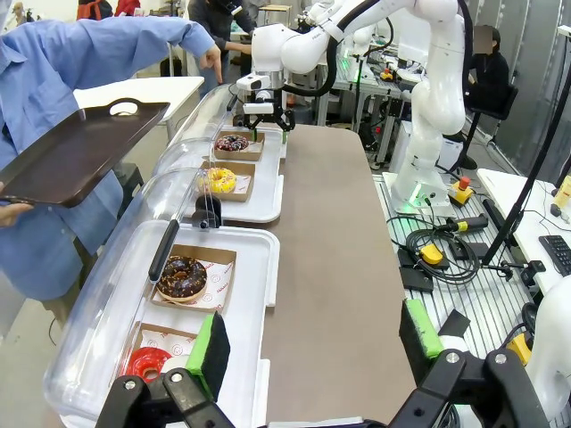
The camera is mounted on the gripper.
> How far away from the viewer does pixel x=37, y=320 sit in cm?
128.4 cm
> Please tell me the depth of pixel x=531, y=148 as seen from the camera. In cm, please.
282.4 cm
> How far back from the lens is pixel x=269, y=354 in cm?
47.7 cm
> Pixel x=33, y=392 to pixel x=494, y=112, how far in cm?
357.9 cm
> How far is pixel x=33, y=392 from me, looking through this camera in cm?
99.4 cm
